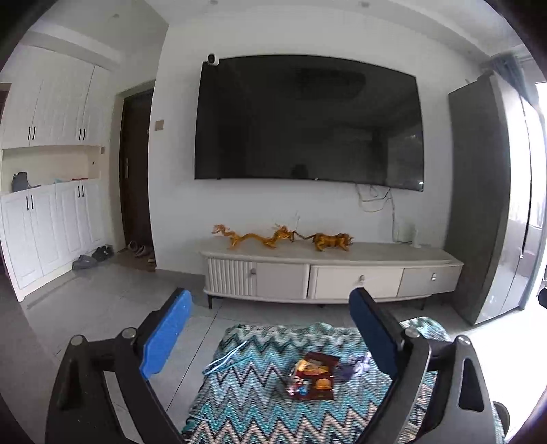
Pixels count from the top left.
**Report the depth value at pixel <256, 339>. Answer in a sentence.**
The depth is 0.44 m.

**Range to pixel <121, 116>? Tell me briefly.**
Maybe 1.82 m.

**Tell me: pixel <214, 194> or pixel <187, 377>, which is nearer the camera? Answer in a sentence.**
Pixel <187, 377> is nearer.

